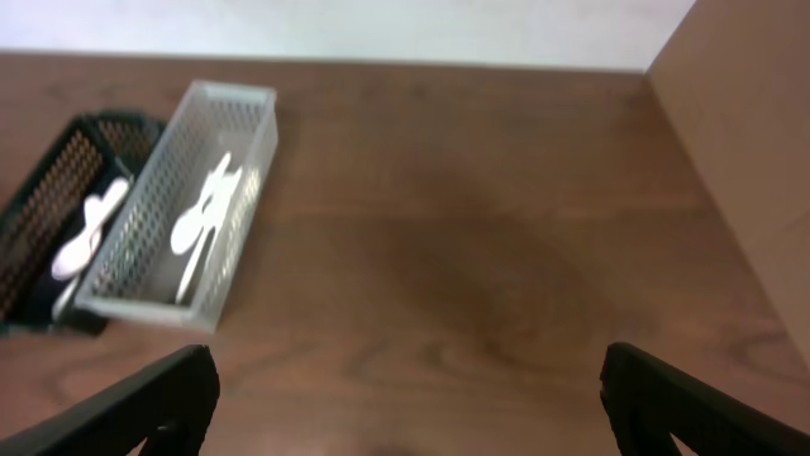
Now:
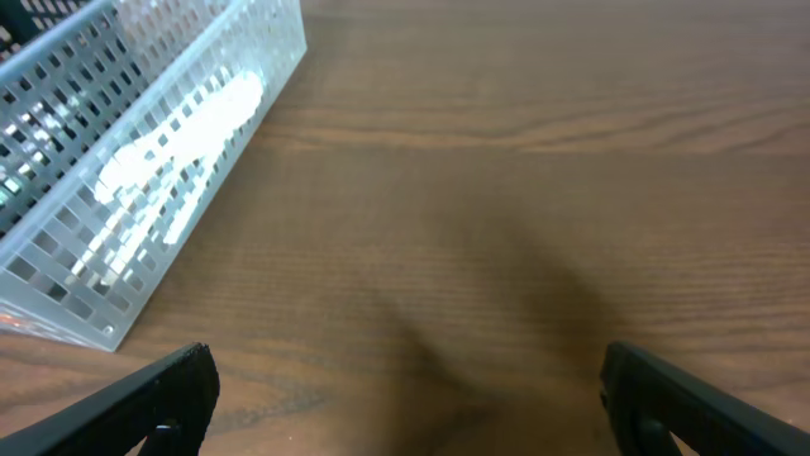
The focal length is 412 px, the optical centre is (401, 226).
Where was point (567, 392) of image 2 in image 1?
[415, 332]
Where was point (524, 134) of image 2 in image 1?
[406, 204]
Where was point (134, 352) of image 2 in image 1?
[224, 331]
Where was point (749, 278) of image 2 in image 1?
[495, 279]
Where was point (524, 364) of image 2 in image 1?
[399, 322]
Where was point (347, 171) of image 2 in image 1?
[314, 229]
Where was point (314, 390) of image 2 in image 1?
[312, 340]
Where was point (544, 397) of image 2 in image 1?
[406, 334]
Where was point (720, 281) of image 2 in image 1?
[483, 282]
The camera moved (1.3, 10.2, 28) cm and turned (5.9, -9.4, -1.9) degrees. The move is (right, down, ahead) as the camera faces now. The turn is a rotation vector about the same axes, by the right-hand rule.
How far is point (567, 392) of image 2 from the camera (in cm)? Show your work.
Match in image 1: (415, 332)
Lens distortion: small
Without the rotation = (415, 332) rotated by (-5.9, 9.4, 1.9) degrees = (481, 383)
Disparity in x = 481 - 567 = -86 px
Pixels from centre = 481 - 401 = 80 px
Depth = (focal length * move right - pixels from centre * move ahead) / disparity = (412 * 1.3 - 80 * 28) / (-86) = (535.6 - 2240) / (-86) = -1704.4 / (-86) = 19.8 cm
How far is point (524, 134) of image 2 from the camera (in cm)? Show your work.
Match in image 1: (406, 204)
Lens distortion: small
Without the rotation = (406, 204) rotated by (-5.9, 9.4, 1.9) degrees = (474, 248)
Disparity in y = 248 - 134 = 114 px
Pixels from centre = 248 - 226 = 22 px
Depth = (focal length * move down - pixels from centre * move ahead) / disparity = (412 * 10.2 - 22 * 28) / 114 = (4202.4 - 616) / 114 = 3586.4 / 114 = 31.5 cm
